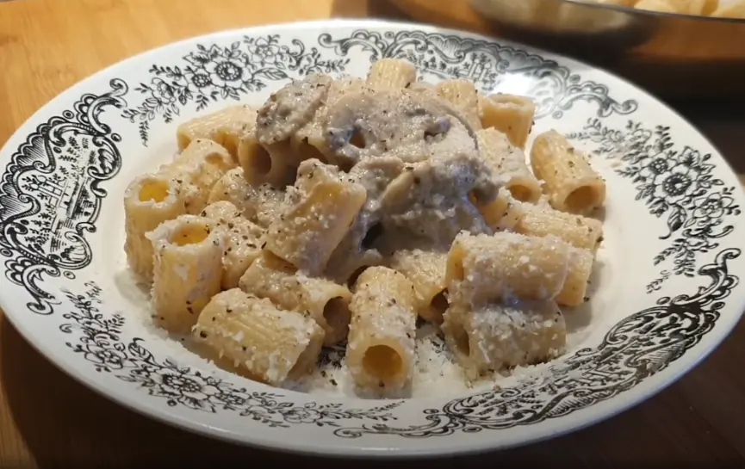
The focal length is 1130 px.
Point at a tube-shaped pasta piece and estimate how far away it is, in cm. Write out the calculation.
Location: (259, 336)
Edge pixels: (201, 314), (316, 359)
Apparent size = √((316 - 201)² + (359 - 314)²) = 123 px
True size ≈ 3.9 cm
Distance = focal length · true size / apparent size = 1130 · 3.9 / 123 = 35.8 cm
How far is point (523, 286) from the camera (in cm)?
37.0
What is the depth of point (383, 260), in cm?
39.6
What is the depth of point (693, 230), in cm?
40.5
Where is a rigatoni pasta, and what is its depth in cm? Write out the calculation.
Location: (369, 232)
Edge pixels: (128, 241), (602, 228)
Apparent size = √((602 - 128)² + (241 - 228)²) = 474 px
True size ≈ 16.3 cm
Distance = focal length · true size / apparent size = 1130 · 16.3 / 474 = 38.9 cm
